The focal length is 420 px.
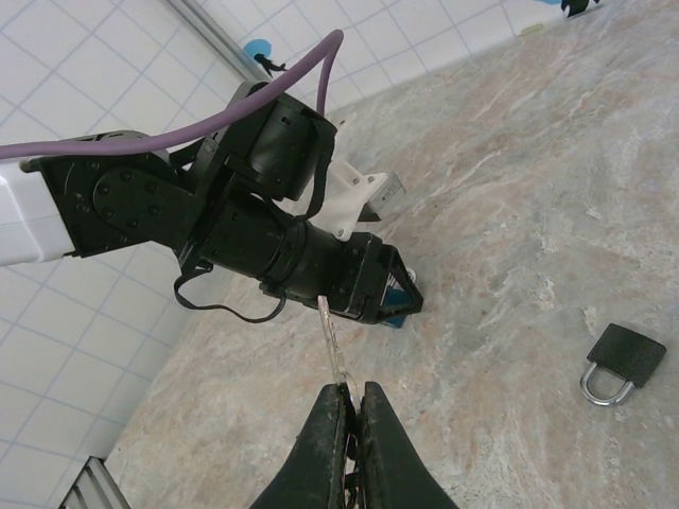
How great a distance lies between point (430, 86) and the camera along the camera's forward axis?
2.019 feet

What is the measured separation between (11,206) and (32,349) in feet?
1.735

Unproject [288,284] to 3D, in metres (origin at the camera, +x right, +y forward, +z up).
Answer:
(-0.040, 0.303, -0.022)

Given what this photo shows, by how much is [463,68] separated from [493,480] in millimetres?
522

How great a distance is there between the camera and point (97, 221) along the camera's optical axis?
226mm

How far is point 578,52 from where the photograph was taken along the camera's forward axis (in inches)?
17.45

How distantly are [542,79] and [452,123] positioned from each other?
0.363 feet

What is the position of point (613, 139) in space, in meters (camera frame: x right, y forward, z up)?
(0.231, 0.352, 0.099)

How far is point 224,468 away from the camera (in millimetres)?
442

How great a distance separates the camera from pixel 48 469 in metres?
0.625

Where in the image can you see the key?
(330, 336)

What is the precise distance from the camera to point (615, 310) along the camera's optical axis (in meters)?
0.276

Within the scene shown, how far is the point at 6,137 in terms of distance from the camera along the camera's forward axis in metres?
0.596

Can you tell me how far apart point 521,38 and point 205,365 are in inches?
24.82

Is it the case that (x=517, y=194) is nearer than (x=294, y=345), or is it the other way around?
(x=517, y=194)

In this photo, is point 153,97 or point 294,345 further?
point 153,97

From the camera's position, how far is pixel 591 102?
1.282 ft

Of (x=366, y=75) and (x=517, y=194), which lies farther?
(x=366, y=75)
